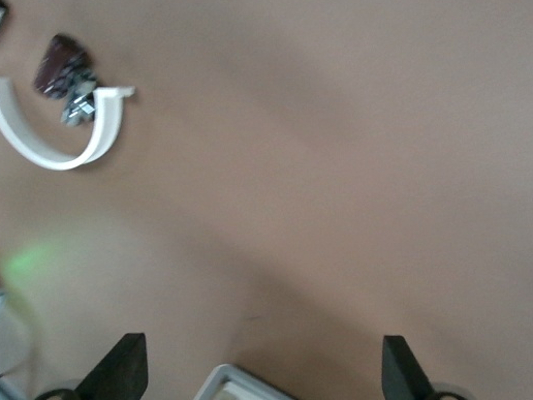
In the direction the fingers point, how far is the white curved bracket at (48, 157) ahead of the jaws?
29.0 centimetres
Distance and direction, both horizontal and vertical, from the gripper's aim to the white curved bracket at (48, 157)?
26.1 centimetres to the left and 9.1 centimetres up
